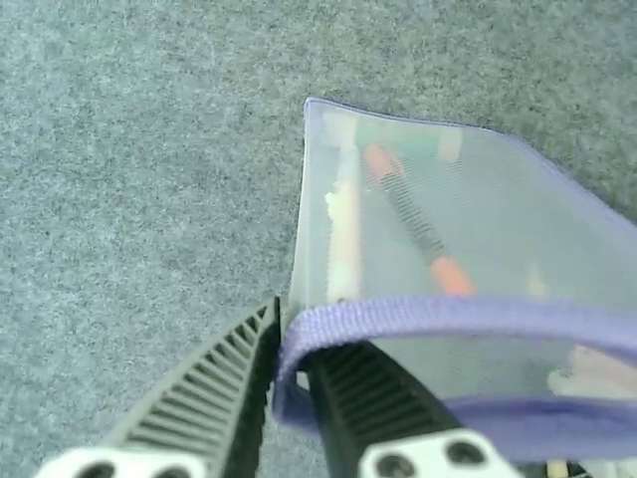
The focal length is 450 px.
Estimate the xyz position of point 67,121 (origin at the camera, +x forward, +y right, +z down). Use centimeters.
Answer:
(28.7, -15.9, -7.5)

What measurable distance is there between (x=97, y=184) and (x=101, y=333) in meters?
0.09

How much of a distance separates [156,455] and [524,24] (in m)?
0.32

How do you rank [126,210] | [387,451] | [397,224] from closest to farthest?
[387,451]
[397,224]
[126,210]

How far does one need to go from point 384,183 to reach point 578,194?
0.391 ft

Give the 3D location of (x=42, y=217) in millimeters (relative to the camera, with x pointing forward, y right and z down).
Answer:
(283, -172, -13)

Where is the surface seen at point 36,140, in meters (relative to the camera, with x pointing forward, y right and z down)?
(0.287, -0.178, -0.062)

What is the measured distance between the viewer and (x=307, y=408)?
0.11 meters

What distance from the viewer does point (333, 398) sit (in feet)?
0.30

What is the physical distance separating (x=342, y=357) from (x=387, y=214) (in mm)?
166

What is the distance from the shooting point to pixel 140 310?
278 mm

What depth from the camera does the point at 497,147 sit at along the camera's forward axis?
275 mm

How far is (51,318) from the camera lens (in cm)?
27.8

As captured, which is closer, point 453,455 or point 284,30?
point 453,455

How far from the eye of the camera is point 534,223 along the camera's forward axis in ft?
0.86

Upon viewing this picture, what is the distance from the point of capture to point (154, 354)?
276 mm

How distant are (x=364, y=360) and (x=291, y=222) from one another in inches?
7.24

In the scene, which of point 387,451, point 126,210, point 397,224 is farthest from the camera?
point 126,210

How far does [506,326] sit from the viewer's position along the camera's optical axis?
9.4cm

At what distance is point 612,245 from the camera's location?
0.861ft

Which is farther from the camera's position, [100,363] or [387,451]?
[100,363]

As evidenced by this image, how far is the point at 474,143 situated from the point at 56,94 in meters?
0.27
